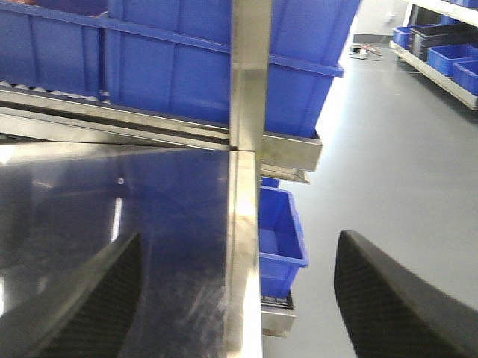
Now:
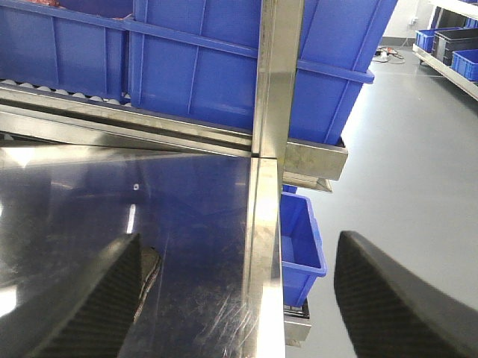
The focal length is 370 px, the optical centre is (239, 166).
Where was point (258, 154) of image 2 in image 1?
[236, 147]
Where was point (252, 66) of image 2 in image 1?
[227, 61]
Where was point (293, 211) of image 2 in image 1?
[275, 205]
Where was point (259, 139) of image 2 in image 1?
[236, 133]
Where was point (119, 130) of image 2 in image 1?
[99, 126]
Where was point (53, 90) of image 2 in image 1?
[30, 88]
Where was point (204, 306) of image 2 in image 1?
[183, 290]
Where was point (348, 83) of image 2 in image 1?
[319, 77]
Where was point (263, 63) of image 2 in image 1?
[236, 58]
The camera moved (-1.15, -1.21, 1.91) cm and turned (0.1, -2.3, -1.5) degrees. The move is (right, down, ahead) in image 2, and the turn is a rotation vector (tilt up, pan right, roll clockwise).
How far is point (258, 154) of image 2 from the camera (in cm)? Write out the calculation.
Match in image 1: (236, 147)
Lens distortion: small
With the camera's turn undone = (236, 147) rotated by (-0.1, 2.3, 1.5) degrees = (251, 148)
Parallax in x = 251 - 258 = -7 px, too small to triangulate
Depth by eye ≈ 69.9 cm
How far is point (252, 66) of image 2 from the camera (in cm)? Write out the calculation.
Match in image 1: (227, 61)
Lens distortion: small
With the camera's turn undone = (227, 61) rotated by (-0.1, 2.3, 1.5) degrees = (245, 62)
Parallax in x = 245 - 252 = -7 px, too small to triangulate
Depth by eye ≈ 70.5 cm
